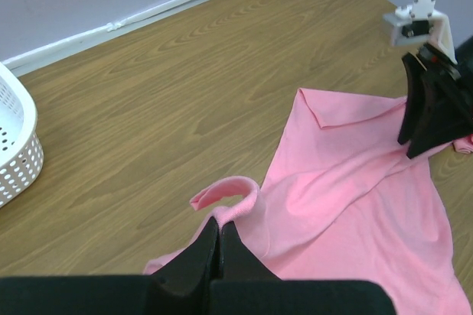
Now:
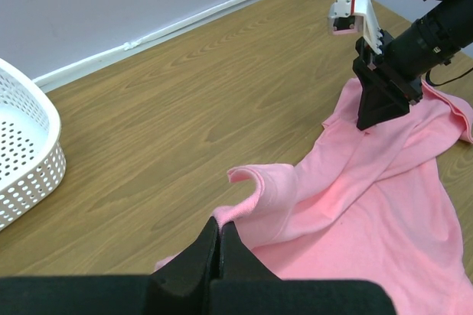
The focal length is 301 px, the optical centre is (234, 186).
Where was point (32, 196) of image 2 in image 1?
[6, 192]
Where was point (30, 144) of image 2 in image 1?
[3, 134]
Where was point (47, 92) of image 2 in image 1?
[21, 76]
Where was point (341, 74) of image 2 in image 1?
[336, 65]
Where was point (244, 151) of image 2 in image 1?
[235, 145]
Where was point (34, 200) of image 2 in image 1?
[8, 196]
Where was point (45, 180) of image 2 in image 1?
[20, 174]
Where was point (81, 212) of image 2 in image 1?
[61, 208]
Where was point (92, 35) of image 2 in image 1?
[72, 13]
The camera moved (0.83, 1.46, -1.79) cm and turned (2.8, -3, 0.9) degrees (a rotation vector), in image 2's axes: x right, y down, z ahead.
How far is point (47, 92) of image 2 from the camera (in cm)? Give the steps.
In image 1: (21, 76)
Lens distortion: small
Without the rotation = (21, 76) rotated by (-2.8, 3, -0.9) degrees = (45, 99)
Parallax in y = 99 - 92 = 7 px, too small to triangulate
Estimated depth ≈ 48.2 cm
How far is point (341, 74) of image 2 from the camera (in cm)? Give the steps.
In image 1: (336, 65)
Lens distortion: small
Without the rotation = (336, 65) rotated by (-2.8, 3, -0.9) degrees = (350, 78)
Parallax in x = 350 - 341 = 9 px, too small to triangulate
Estimated depth ≈ 55.0 cm
